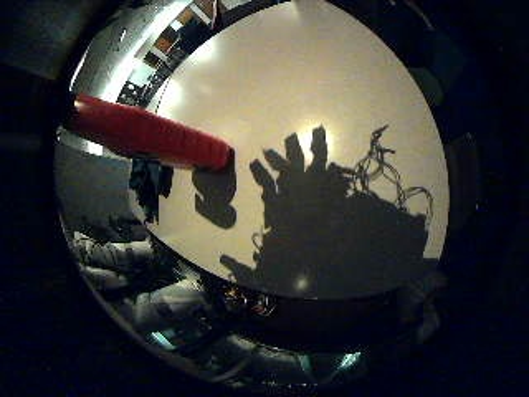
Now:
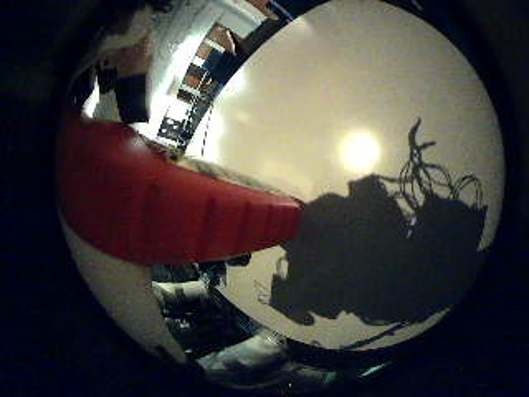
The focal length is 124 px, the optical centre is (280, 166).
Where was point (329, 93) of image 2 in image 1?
[231, 73]
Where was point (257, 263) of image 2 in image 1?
[173, 188]
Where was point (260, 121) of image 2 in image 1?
[194, 90]
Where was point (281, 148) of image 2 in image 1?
[198, 107]
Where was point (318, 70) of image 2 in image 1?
[235, 57]
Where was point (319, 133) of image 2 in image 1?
[216, 97]
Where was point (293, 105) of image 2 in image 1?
[213, 80]
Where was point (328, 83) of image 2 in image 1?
[234, 67]
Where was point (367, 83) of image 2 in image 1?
[252, 67]
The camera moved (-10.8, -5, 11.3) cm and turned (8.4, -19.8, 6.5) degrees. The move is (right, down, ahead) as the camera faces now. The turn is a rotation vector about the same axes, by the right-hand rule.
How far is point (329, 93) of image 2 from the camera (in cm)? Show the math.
In image 1: (231, 73)
Lens distortion: too large to triangulate
Depth by eye ≈ 14.8 cm
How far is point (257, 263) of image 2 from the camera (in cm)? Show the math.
In image 1: (173, 188)
Lens distortion: too large to triangulate
Depth by eye ≈ 16.8 cm
